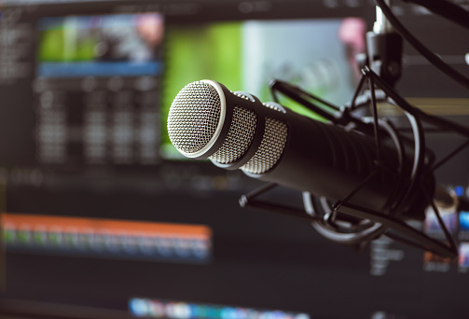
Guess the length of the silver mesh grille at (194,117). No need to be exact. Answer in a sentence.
It measures roughly 44 millimeters.

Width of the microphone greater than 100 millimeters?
no

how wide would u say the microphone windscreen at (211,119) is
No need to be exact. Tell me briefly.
Close to 44 millimeters.

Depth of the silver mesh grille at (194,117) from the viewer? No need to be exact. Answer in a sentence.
Its depth is about 522 millimeters.

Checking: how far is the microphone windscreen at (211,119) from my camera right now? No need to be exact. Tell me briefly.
517 millimeters or so.

